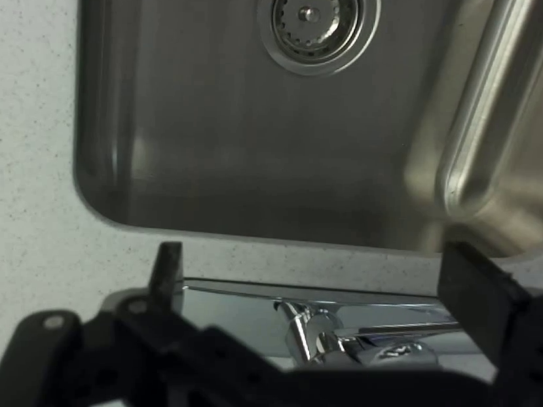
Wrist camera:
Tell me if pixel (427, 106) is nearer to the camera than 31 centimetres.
No.
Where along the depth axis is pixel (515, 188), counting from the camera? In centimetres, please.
I'd say 48.9 centimetres.
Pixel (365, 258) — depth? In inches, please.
That's 15.1 inches.
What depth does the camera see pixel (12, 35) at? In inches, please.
Roughly 10.7 inches.
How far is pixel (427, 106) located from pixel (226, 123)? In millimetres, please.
~205 millimetres
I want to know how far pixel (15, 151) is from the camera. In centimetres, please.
Somewhere near 29.8 centimetres.
